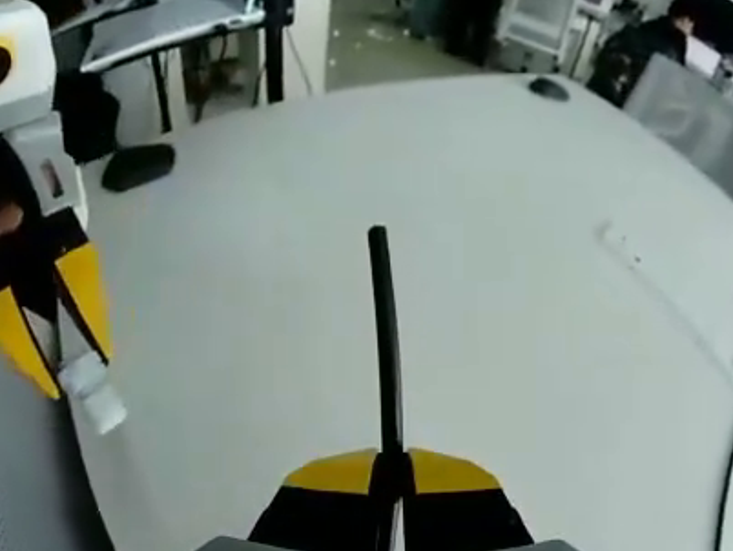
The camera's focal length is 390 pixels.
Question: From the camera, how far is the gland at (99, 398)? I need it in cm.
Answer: 12 centimeters or so.

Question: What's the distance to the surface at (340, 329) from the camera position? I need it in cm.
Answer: Around 31 centimeters.

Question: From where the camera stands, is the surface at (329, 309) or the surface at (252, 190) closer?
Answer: That's the surface at (329, 309).

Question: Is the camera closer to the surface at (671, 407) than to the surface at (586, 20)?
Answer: Yes.

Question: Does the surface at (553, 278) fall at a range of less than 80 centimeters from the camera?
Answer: Yes.

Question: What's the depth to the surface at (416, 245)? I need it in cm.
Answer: Estimated at 38 centimeters.

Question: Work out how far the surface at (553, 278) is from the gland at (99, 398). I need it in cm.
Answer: approx 39 centimeters

